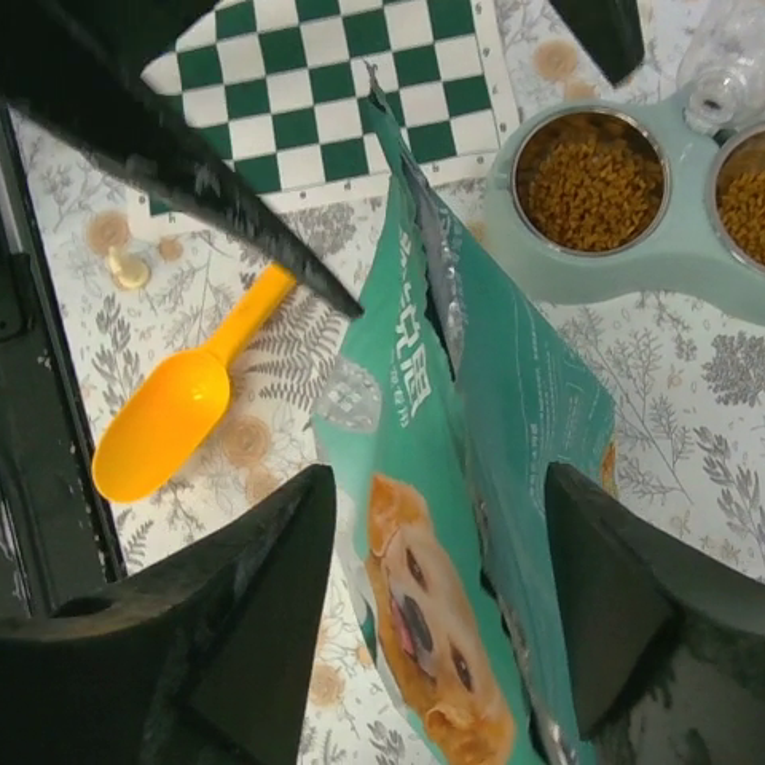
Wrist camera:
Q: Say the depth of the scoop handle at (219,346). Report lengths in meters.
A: 0.507
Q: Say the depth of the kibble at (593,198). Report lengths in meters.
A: 0.523
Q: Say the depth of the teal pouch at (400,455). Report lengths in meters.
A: 0.240
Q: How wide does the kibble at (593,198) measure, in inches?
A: 3.9
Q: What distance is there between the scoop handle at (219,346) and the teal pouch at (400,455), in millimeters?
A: 311
